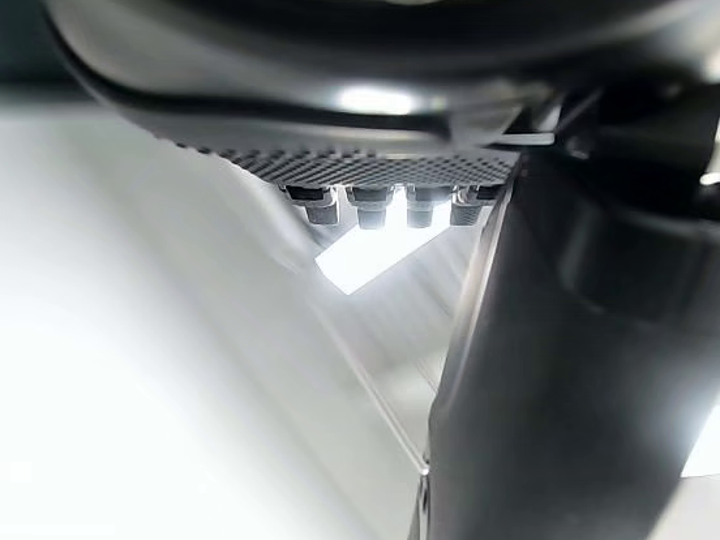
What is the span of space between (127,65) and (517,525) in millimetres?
86

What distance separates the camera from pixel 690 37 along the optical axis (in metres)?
0.04

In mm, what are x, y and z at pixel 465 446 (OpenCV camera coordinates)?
(18, 31, 66)

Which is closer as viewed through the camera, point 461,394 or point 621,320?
point 621,320

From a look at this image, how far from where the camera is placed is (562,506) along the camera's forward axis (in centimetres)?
5.6

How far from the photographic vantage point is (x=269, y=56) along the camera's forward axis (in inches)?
1.84

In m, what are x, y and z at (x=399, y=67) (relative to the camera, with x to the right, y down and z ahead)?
(0.005, -0.023, 0.046)

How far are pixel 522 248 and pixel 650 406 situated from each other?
26 millimetres

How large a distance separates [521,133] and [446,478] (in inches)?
2.41

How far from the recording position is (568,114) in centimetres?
4.9

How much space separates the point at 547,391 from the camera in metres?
0.05

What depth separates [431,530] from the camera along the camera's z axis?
81mm

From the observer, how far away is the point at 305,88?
0.05m

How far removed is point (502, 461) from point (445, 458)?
0.02 m

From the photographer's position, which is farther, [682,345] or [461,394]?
[461,394]

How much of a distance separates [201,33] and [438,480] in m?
0.08

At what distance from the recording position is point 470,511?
0.07m

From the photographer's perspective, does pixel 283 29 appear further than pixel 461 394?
No

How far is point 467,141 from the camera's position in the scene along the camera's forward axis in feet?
0.18

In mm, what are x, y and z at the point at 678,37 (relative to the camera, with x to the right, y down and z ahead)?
(34, -25, 41)
